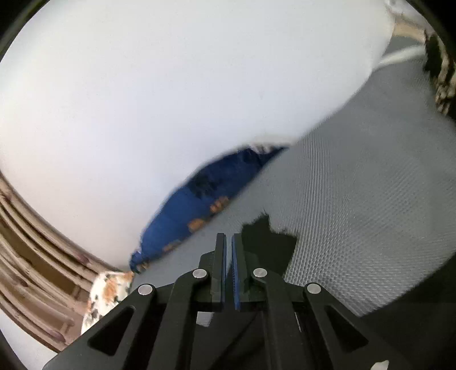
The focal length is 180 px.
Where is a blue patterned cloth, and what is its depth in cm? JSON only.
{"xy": [190, 207], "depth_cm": 46.8}
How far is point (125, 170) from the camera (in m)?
0.52
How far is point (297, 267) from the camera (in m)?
0.21
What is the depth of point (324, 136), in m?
0.30
